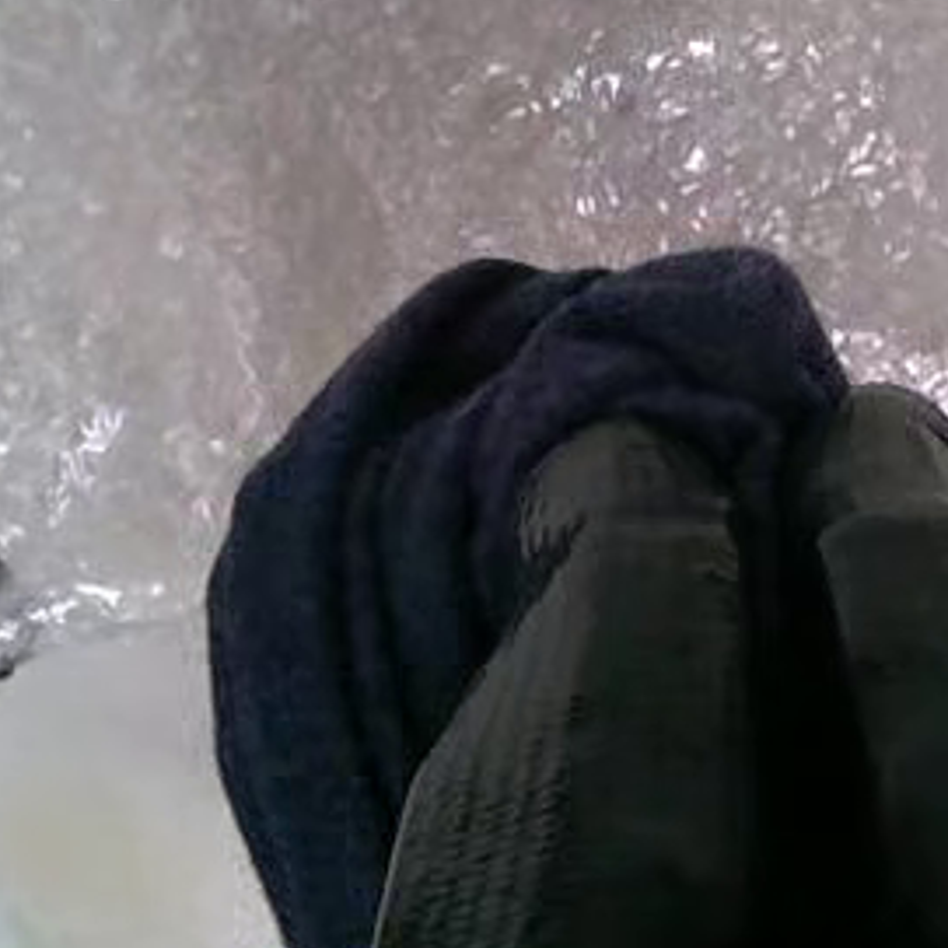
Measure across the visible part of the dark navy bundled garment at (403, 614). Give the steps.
True size ~ 5.7 cm
Edges: (237, 827), (685, 254)
Size in the image = sqrt((685 - 237)**2 + (827 - 254)**2) = 727 px
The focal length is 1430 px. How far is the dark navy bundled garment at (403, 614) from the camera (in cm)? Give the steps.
Depth = focal length * true size / size in the image = 1430 * 5.7 / 727 = 11.2 cm
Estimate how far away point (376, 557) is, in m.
0.104
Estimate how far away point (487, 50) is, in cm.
26.6
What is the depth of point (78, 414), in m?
0.316
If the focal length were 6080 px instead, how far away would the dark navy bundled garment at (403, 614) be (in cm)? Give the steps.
Depth = focal length * true size / size in the image = 6080 * 5.7 / 727 = 47.7 cm
